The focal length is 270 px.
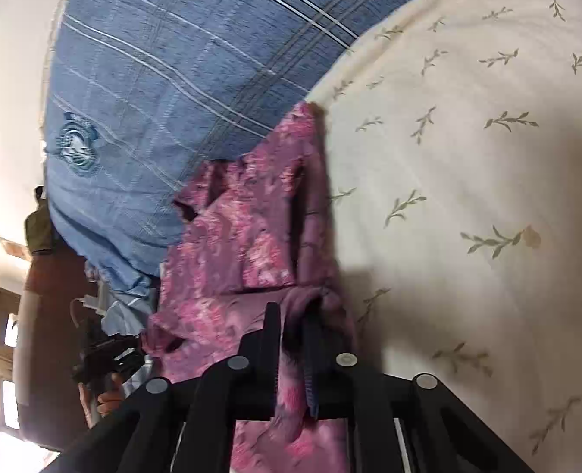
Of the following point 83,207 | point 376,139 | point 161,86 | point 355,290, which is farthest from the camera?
point 83,207

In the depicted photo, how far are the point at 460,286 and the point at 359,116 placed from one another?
14.5 centimetres

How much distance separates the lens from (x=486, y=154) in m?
0.09

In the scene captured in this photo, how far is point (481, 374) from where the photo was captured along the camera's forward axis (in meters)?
0.07

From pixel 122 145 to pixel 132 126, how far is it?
0.146ft

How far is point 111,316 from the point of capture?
0.67 metres

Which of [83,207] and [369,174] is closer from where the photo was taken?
[369,174]

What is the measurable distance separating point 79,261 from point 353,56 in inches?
41.87

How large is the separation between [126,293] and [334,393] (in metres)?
0.78

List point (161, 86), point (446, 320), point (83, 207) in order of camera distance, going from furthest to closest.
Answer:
point (83, 207), point (161, 86), point (446, 320)

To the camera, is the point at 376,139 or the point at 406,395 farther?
the point at 376,139

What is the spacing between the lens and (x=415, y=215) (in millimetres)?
116

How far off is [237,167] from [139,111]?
170 millimetres

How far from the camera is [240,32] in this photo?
204 millimetres

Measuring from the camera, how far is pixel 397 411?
0.07 metres

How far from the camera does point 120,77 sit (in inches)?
10.09

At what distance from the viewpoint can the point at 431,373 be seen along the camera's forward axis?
8.4 centimetres

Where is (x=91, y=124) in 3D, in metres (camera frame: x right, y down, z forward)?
(-0.327, -0.187, 0.316)

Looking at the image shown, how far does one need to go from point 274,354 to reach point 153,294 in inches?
26.04

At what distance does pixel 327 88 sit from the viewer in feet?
0.74

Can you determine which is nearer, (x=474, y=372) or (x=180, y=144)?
(x=474, y=372)

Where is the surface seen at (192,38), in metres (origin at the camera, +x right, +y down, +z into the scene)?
(-0.105, -0.217, 0.214)

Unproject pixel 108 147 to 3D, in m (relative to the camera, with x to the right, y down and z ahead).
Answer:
(-0.299, -0.149, 0.345)
